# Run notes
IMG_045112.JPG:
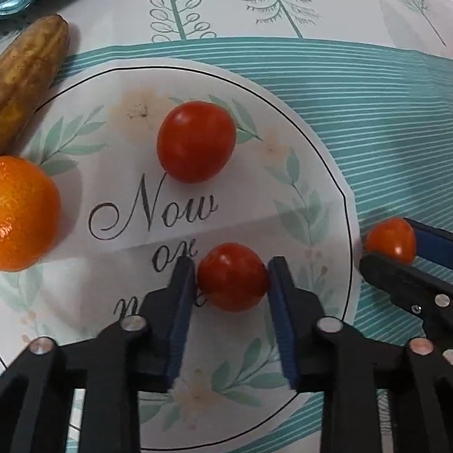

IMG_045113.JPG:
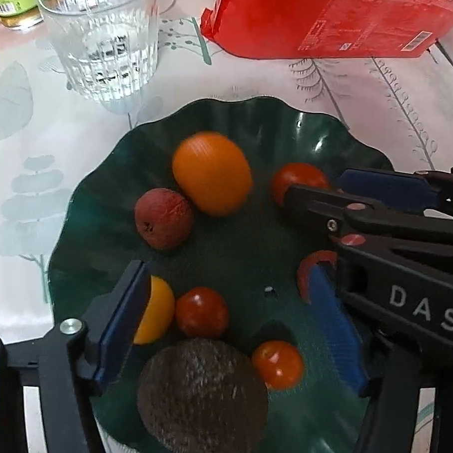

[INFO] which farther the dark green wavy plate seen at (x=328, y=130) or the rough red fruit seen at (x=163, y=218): the dark green wavy plate
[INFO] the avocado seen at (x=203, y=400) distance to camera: 3.9 in
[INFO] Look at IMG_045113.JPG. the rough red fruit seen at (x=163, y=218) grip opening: 1.3 in
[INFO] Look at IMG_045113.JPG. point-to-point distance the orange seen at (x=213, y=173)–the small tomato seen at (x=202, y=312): 2.8 in
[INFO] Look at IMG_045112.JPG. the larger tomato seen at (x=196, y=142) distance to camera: 4.8 in
